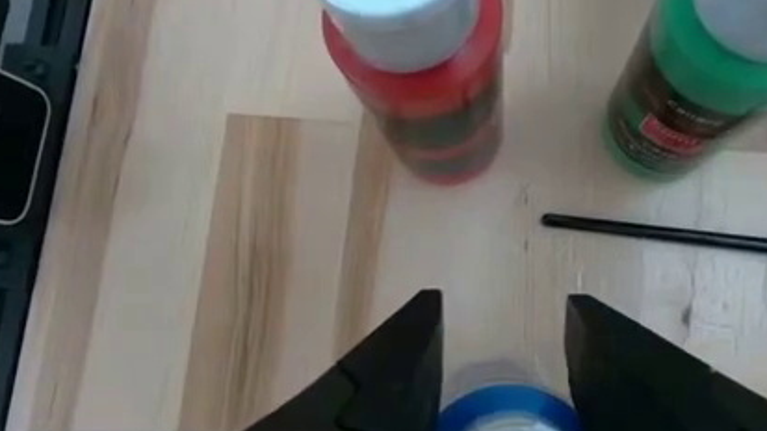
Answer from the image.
**For the gripper to line up with the red bottle located at [407, 54], what vertical move in the gripper's own frame is needed?**
4.6 centimeters up

**I'm aiming for the red bottle located at [407, 54]: left or right from here?**
Left

